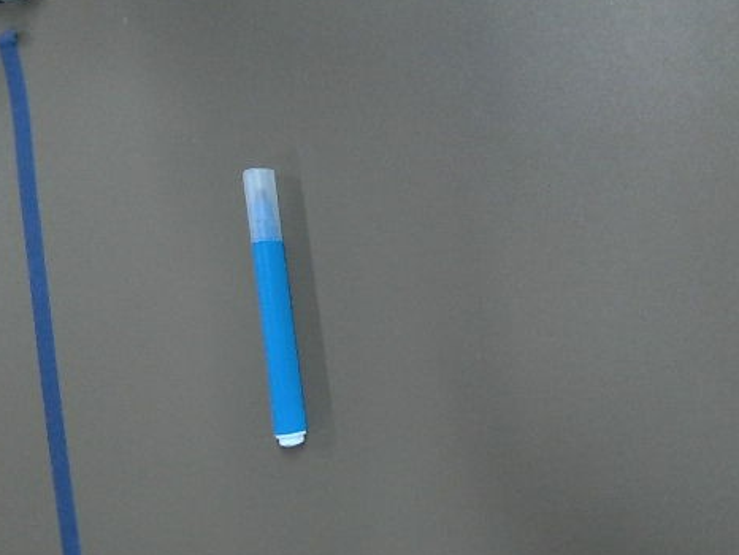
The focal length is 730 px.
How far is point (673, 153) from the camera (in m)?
0.331
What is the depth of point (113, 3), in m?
0.378
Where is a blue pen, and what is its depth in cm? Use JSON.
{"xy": [257, 181], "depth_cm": 35.3}
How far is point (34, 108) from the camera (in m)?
0.384
